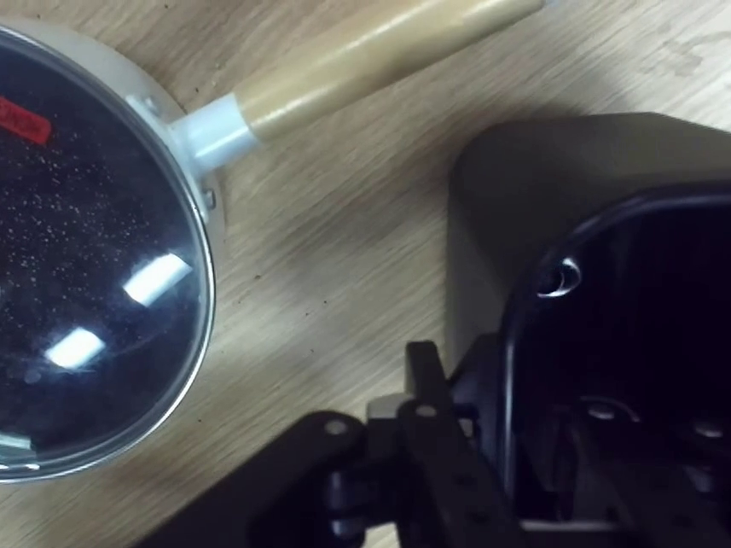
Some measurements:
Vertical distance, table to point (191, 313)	0.09 meters
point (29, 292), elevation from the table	0.09 meters
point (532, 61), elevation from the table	0.00 meters
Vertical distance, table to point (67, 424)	0.09 meters
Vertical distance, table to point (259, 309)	0.00 meters
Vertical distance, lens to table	0.29 meters
